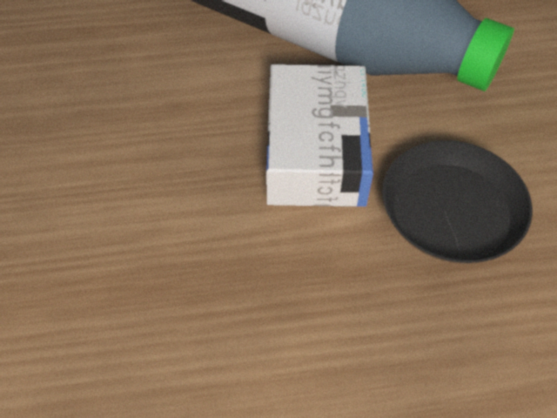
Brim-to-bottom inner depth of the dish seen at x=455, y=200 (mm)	9
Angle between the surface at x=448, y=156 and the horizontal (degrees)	58
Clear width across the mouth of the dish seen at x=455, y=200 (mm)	59
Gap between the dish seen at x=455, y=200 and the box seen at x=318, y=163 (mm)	5
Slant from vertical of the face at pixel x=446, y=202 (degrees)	90
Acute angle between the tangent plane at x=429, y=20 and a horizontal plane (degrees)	40
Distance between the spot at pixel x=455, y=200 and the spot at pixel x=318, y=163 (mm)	64
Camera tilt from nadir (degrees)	34
